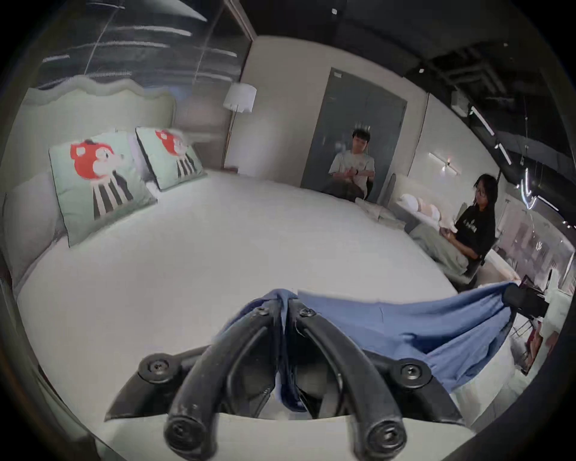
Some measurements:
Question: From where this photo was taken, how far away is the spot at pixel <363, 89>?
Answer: Estimated at 1.97 meters.

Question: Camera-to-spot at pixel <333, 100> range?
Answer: 2.13 meters or so.

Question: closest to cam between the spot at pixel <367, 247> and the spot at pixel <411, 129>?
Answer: That would be the spot at pixel <367, 247>.

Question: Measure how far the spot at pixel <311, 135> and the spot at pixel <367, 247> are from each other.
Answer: About 2.35 meters apart.

